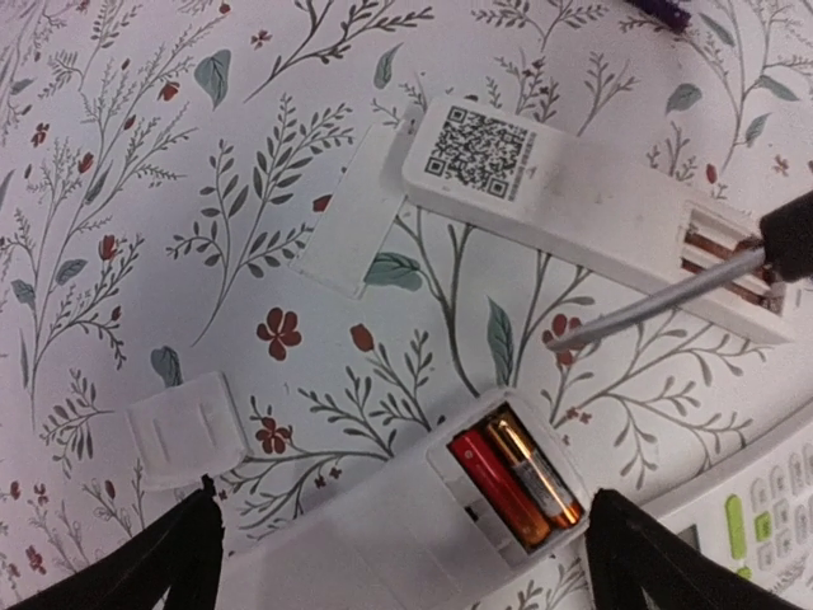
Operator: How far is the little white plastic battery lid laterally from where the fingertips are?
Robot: Left: 0.080 metres.
